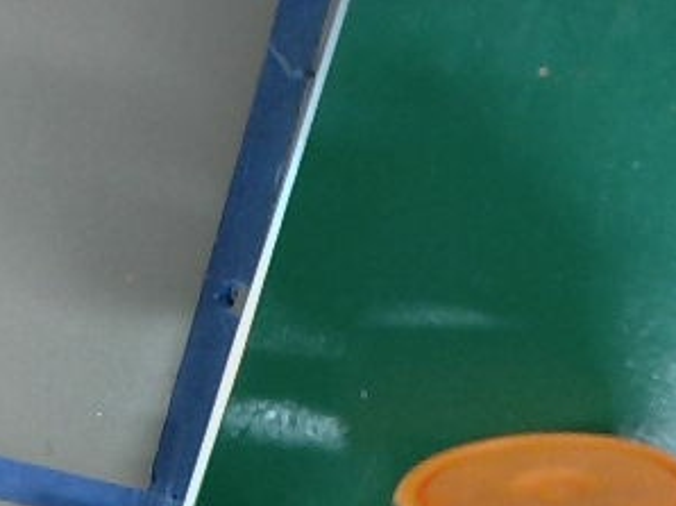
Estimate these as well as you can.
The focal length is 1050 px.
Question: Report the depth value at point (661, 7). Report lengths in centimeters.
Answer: 15.8 cm.

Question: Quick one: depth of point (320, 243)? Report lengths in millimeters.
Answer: 162 mm.

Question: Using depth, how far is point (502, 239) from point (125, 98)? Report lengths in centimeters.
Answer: 10.1 cm.

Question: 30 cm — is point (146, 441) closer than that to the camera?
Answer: Yep.

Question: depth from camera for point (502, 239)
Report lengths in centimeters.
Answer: 16.3 cm.

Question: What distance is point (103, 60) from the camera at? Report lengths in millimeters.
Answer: 228 mm.

